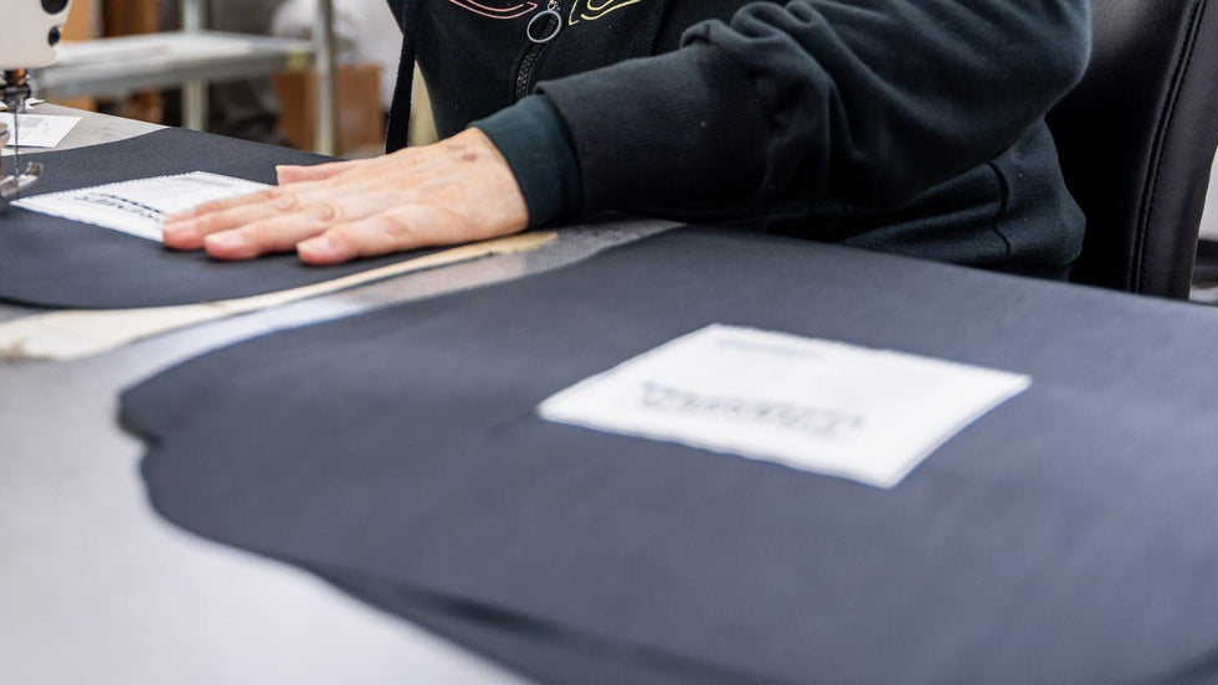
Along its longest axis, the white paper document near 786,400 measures 190 mm.
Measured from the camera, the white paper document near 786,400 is 974 mm away.
